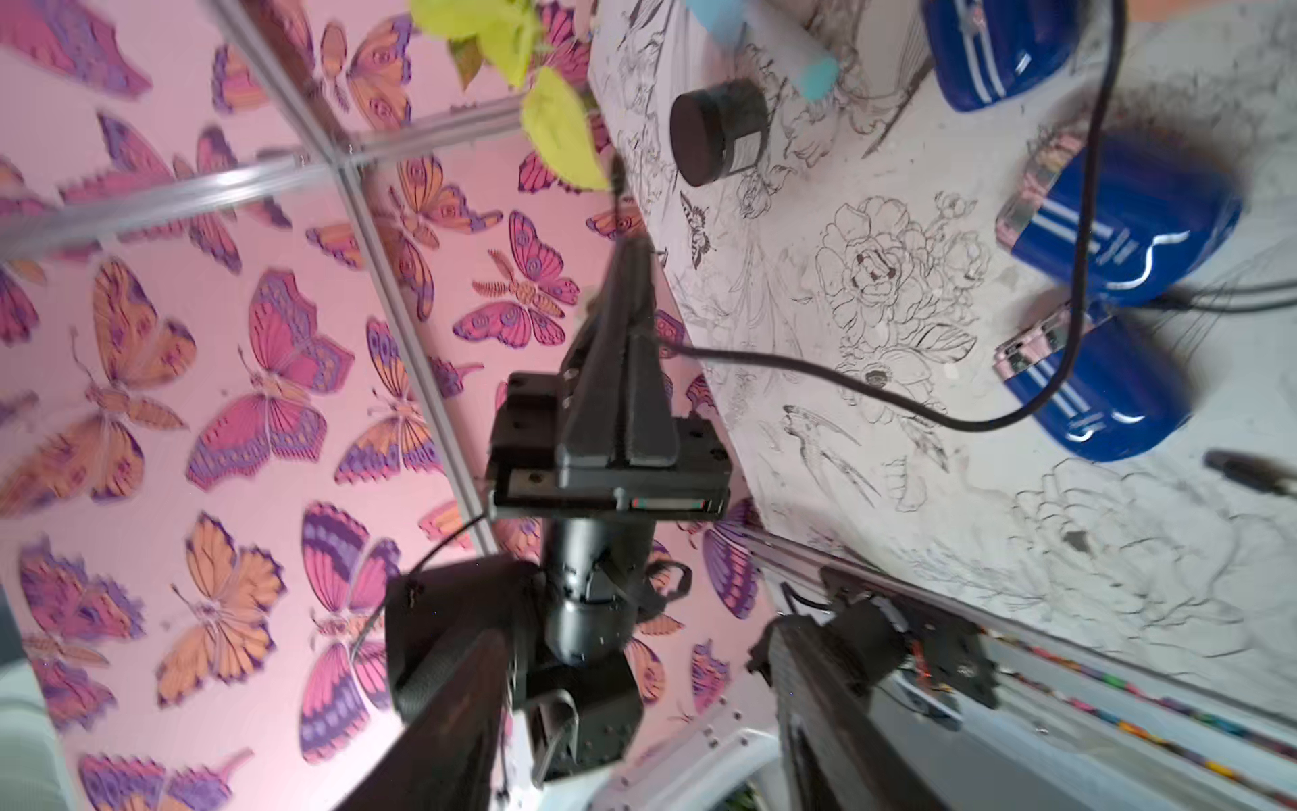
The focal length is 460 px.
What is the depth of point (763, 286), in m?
0.479
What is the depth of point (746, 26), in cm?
36.7
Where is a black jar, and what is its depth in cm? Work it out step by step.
Location: (718, 116)
Opposite edges: (672, 144), (768, 120)
Apparent span = √((768 - 672)² + (144 - 120)²) = 99 px
Actual span ≈ 8.3 cm
Depth = focal length × actual span / apparent span = 460 × 8.3 / 99 = 38.6 cm
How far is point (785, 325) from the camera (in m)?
0.466
